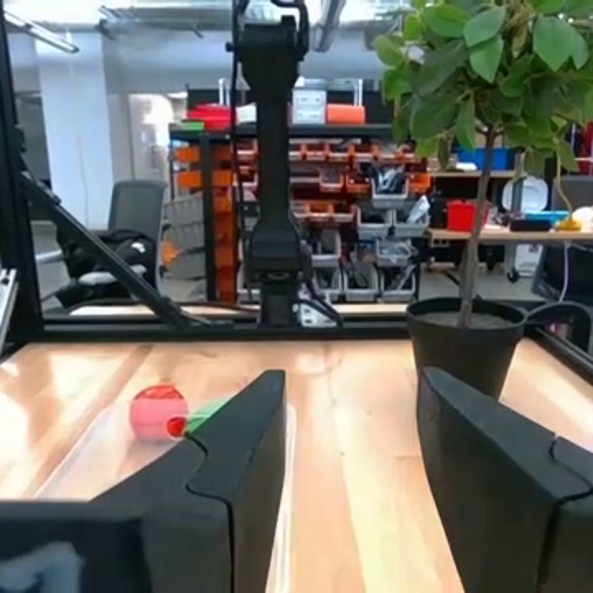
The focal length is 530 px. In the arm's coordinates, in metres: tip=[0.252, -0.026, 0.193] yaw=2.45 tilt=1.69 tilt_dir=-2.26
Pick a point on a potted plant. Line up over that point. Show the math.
Potted plant: pixel (499, 65)
Where the gripper would land: below the picture
Error right in the picture ≈ 0.139 m
Error up in the picture ≈ 0.323 m
Picture right, in the arm's axes = (cos(yaw), sin(yaw)) = (cos(2.45), sin(2.45)) = (-0.770, 0.638)
Picture up, in the arm's axes = (-sin(yaw), cos(yaw)) = (-0.638, -0.770)
Move = error right × picture right + error up × picture up = 0.139 × (-0.770, 0.638) + 0.323 × (-0.638, -0.770) = (-0.313, -0.160) m
New position = tip + move = (0.252, -0.026) + (-0.313, -0.160) = (-0.061, -0.186) m
Length of the move = √((-0.313)² + (-0.160)²) = 0.352 m
Lined up already (within 0.02 m)? 0.352 ≥ 0.02, so no
